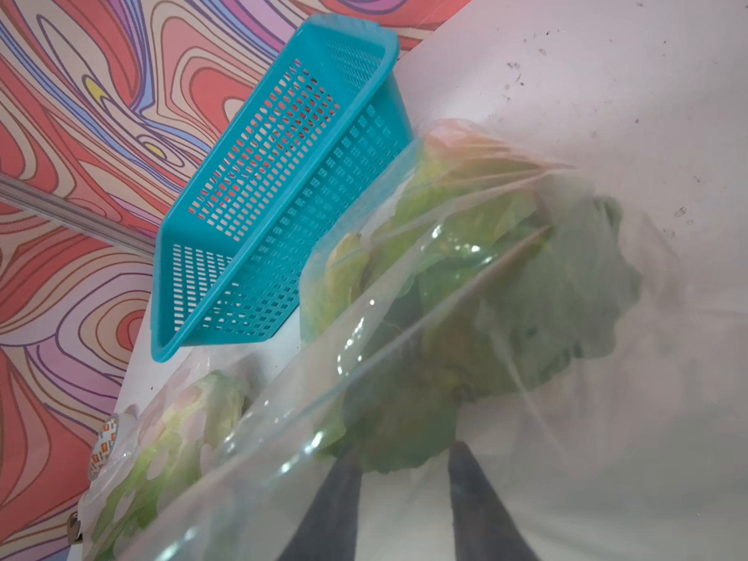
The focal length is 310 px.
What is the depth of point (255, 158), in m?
0.456
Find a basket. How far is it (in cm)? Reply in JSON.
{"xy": [326, 145], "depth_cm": 25.2}
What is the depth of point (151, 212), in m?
0.696
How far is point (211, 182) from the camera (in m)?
0.447
